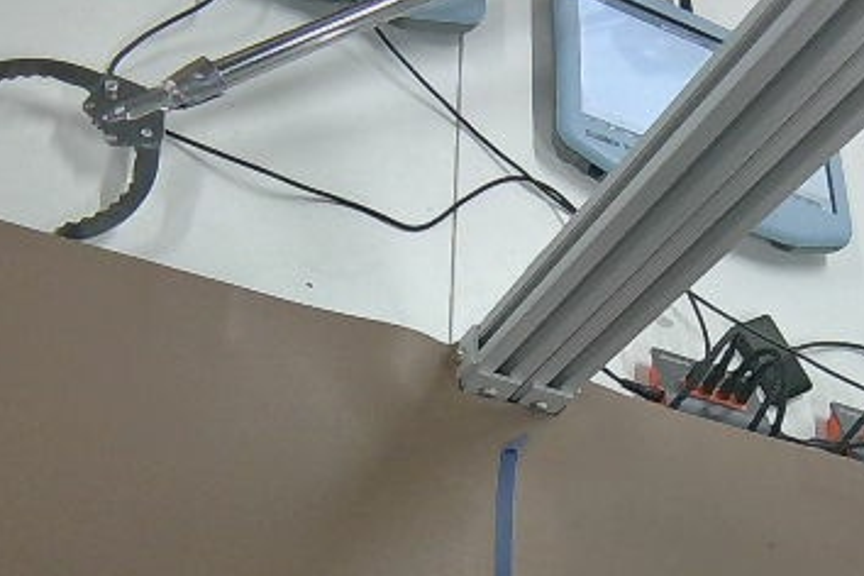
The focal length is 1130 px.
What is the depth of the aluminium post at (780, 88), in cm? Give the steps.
Physical size ≈ 6.7 cm
Endpoints: (730, 33), (838, 152)
Size in pixels = √((838 − 730)² + (152 − 33)²) = 161 px
Distance from the camera = focal length × physical size / size in pixels = 1130 × 6.7 / 161 = 47.0 cm
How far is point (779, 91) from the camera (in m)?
0.446
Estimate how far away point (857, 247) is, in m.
1.062
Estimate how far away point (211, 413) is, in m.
0.554
